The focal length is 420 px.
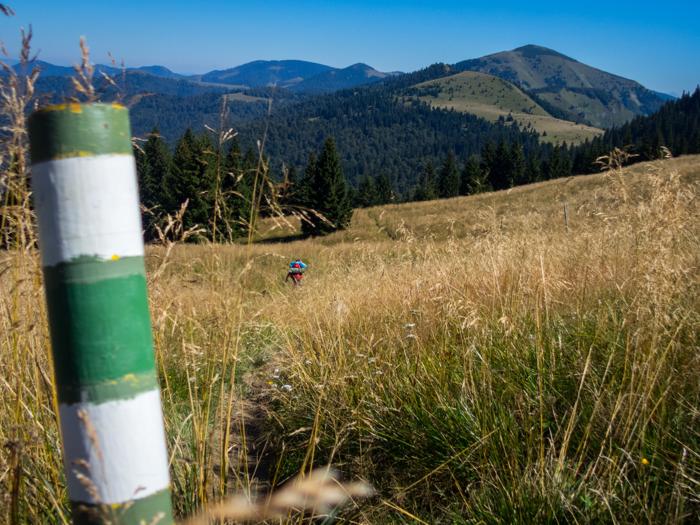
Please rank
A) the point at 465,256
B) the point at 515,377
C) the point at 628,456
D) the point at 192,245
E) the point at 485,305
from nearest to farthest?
the point at 628,456
the point at 515,377
the point at 485,305
the point at 465,256
the point at 192,245

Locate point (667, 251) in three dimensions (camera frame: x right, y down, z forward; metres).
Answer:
(1.49, -0.05, 2.01)

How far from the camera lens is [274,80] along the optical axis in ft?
6.35

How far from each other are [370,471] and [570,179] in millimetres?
2285

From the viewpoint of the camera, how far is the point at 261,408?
2.82 metres

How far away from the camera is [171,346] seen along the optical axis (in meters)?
3.23

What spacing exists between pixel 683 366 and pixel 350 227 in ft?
88.1

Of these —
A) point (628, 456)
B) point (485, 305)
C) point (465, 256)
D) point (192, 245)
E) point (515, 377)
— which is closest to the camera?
point (628, 456)

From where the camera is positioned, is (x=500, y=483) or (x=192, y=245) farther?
(x=192, y=245)

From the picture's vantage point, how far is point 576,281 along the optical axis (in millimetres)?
2865

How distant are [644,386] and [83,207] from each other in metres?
1.88

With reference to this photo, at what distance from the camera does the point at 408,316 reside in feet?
9.97

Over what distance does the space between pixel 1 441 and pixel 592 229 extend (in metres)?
4.98

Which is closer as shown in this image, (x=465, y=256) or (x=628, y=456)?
(x=628, y=456)

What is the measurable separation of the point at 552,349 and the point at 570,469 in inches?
21.9

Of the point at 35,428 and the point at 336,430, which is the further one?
the point at 336,430

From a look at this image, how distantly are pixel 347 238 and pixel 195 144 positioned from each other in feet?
33.2

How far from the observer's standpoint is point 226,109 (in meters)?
1.69

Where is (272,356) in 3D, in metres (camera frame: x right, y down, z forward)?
(-0.72, 0.87, 3.88)

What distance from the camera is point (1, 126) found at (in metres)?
1.32

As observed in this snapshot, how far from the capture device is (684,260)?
7.43 ft

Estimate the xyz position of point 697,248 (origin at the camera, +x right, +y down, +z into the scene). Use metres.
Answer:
(2.27, -0.09, 2.81)

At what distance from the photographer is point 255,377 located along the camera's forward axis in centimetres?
347
